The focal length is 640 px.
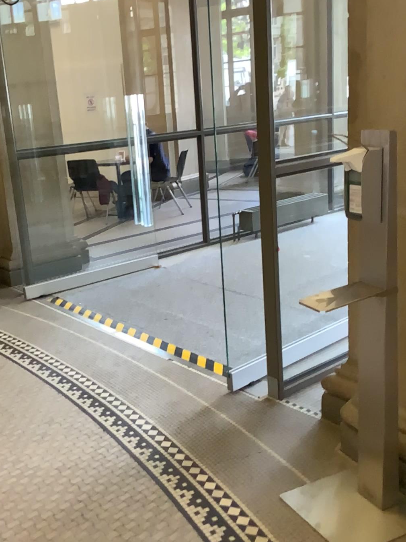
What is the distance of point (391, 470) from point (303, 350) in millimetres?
1388

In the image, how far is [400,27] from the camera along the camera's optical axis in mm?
2136

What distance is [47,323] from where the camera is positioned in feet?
14.8

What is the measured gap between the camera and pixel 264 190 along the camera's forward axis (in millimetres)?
2951

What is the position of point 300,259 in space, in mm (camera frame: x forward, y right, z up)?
(5022, 759, 88)

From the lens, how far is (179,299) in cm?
483

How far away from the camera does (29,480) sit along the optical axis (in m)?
2.64

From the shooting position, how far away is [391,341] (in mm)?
2197

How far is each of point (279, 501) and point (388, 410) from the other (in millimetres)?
538

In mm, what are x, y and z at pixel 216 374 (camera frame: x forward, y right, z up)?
(3540, 72, -569)

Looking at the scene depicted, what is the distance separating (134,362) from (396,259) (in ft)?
6.20

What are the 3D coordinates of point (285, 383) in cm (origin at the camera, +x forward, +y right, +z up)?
(335, 43, -58)

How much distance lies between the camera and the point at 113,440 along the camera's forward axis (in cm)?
291

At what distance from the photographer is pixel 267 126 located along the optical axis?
2.87 metres

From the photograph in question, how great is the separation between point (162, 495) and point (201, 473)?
0.66 feet

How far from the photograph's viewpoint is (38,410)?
10.6ft
